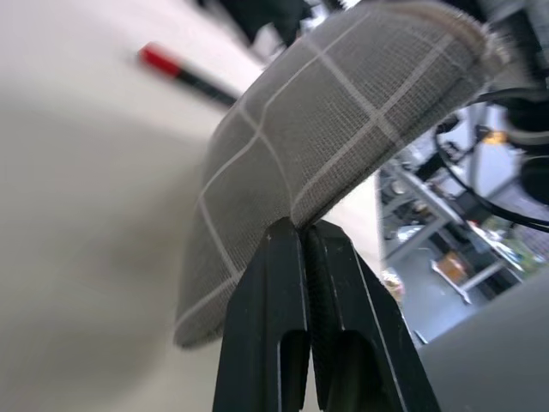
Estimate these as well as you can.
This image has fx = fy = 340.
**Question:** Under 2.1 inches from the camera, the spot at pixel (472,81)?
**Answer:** No.

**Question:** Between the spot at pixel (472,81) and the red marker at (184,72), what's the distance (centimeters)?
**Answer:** Best guess: 26.3 centimeters.

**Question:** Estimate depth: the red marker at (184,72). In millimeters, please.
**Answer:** It's about 292 millimeters away.

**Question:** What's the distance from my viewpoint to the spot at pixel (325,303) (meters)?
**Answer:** I'd estimate 0.064 meters.

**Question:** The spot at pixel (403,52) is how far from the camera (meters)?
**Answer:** Estimated at 0.087 meters.

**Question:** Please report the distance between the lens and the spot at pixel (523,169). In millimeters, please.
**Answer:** Maybe 295 millimeters.

